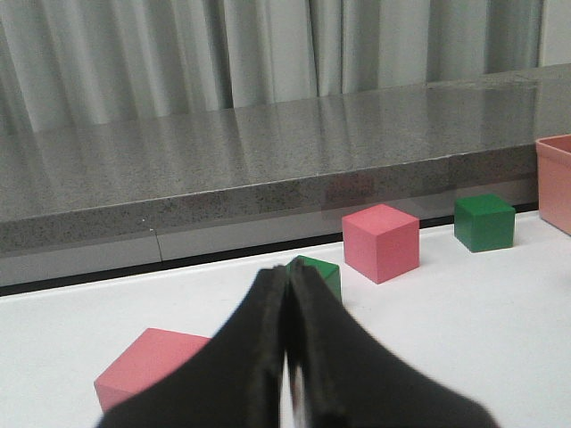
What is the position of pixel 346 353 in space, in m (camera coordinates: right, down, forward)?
(0.010, 0.025, 0.071)

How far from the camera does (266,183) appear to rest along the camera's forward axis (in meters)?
0.52

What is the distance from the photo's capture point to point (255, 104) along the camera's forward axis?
1091mm

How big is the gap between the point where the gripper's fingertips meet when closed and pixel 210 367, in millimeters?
51

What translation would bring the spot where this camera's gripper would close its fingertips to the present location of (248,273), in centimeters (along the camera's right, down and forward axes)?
(-4.4, 5.9, 40.6)

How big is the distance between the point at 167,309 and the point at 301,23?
775mm

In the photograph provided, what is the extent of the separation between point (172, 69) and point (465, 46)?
2.468 feet

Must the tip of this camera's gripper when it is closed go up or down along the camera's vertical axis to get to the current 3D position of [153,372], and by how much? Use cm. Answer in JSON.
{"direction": "down", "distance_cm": 8.8}

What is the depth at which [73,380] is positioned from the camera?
0.40 meters

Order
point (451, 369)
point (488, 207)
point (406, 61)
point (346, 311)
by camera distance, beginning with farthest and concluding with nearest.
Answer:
point (406, 61) → point (488, 207) → point (451, 369) → point (346, 311)

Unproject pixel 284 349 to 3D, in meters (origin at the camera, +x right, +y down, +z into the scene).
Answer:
(0.000, 0.036, 0.102)

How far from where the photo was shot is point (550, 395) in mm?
324

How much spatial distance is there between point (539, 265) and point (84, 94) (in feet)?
3.20

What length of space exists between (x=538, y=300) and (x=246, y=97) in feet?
2.67

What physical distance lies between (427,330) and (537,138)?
0.32 metres

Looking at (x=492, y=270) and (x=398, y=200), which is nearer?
(x=492, y=270)

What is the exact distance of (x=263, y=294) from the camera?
95 millimetres

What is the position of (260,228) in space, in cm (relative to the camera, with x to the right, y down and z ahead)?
(-3.2, 4.1, 55.7)

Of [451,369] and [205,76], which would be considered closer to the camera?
[451,369]

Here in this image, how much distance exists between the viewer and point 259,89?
3.558ft

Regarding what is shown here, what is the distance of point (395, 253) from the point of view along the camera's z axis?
473mm

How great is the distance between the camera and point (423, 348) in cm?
38.3

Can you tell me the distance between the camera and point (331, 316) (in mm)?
85

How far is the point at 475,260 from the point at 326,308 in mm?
457

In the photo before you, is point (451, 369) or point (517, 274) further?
point (517, 274)

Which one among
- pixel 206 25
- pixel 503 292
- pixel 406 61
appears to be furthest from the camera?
pixel 406 61

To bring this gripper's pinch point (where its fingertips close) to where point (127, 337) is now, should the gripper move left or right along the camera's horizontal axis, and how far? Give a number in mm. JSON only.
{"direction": "left", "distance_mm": 157}
